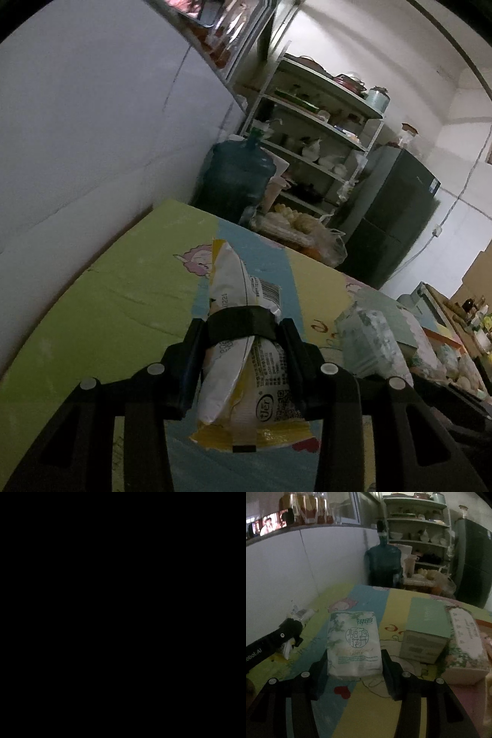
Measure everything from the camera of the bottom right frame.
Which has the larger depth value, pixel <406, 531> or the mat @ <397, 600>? That's pixel <406, 531>.
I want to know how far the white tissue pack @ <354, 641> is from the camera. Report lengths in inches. Approximately 4.1 in.
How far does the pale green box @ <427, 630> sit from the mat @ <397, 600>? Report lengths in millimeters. I'd say 191 mm.
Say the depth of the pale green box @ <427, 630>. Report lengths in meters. That's 0.135 m.
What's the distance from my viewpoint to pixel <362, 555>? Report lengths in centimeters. Maybe 74.8 cm.
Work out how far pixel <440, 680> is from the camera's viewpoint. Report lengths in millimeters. 64 mm, roughly.
